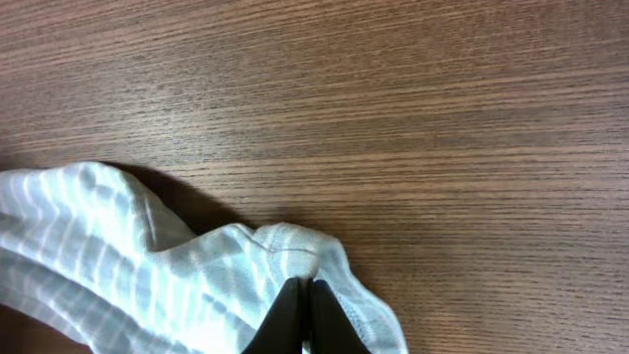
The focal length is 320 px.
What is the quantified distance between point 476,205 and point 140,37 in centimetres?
16.1

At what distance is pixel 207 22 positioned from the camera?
0.14 meters

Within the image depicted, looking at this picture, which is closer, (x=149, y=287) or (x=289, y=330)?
(x=289, y=330)

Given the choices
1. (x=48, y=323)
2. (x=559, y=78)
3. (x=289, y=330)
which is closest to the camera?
(x=289, y=330)

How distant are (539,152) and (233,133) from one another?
121mm

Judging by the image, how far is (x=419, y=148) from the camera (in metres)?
0.13

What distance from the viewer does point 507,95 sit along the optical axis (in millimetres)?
117

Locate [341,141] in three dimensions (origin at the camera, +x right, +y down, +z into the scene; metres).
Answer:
(0.011, -0.014, 0.132)

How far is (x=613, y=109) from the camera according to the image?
4.37 inches

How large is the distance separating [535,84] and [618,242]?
65mm

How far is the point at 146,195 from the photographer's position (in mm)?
151

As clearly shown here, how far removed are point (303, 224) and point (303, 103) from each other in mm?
52

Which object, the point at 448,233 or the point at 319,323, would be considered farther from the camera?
the point at 448,233

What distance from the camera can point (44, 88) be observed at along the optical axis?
16.0cm

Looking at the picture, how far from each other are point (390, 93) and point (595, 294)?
0.355 feet

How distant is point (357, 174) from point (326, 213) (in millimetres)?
21

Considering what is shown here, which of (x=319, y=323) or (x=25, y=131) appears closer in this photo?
(x=319, y=323)

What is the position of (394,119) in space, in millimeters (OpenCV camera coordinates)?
(32, -22, 127)

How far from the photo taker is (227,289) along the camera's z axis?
147 millimetres

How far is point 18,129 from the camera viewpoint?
16.7 centimetres

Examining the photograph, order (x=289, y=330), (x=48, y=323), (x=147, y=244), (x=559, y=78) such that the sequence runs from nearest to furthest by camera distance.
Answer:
(x=289, y=330)
(x=559, y=78)
(x=147, y=244)
(x=48, y=323)

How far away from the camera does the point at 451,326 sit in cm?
13.5

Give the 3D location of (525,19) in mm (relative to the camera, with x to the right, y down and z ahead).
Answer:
(74, -55, 112)
